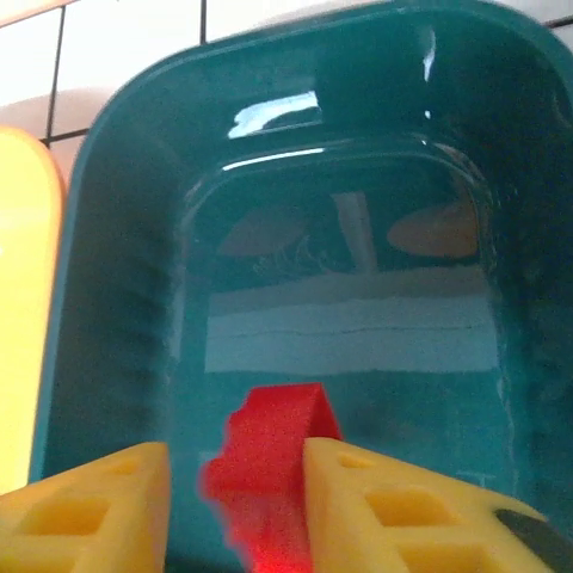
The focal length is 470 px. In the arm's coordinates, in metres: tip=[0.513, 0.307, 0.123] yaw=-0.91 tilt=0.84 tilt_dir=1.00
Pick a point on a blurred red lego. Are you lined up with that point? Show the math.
Blurred red lego: pixel (272, 467)
Spot straight below the gripper: (247, 464)
Offset right in the image ≈ 0.004 m
Offset up in the image ≈ -0.001 m
Image right, in the arm's axes = (cos(yaw), sin(yaw)) = (cos(-0.91), sin(-0.91)) = (0.614, -0.790)
Image up, in the arm's axes = (-sin(yaw), cos(yaw)) = (0.790, 0.614)
Move = offset right × image right + offset up × image up = 0.004 × (0.614, -0.790) + (-0.001) × (0.790, 0.614) = (0.002, -0.004) m
Goal = tip + move = (0.513, 0.307) + (0.002, -0.004) = (0.515, 0.303) m
Length of the move = √(0.002² + (-0.004)²) = 0.004 m
Lined up (within 0.02 m)? 0.004 < 0.02, so yes
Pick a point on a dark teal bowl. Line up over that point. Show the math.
Dark teal bowl: pixel (320, 179)
Spot straight below the gripper: (247, 464)
Offset right in the image ≈ 0.009 m
Offset up in the image ≈ 0.114 m
Image right, in the arm's axes = (cos(yaw), sin(yaw)) = (cos(-0.91), sin(-0.91)) = (0.614, -0.790)
Image up, in the arm's axes = (-sin(yaw), cos(yaw)) = (0.790, 0.614)
Move = offset right × image right + offset up × image up = 0.009 × (0.614, -0.790) + 0.114 × (0.790, 0.614) = (0.096, 0.063) m
Goal = tip + move = (0.513, 0.307) + (0.096, 0.063) = (0.609, 0.370) m
Length of the move = √(0.096² + 0.063²) = 0.115 m
Lined up before the move (within 0.02 m)? 0.115 ≥ 0.02, so no
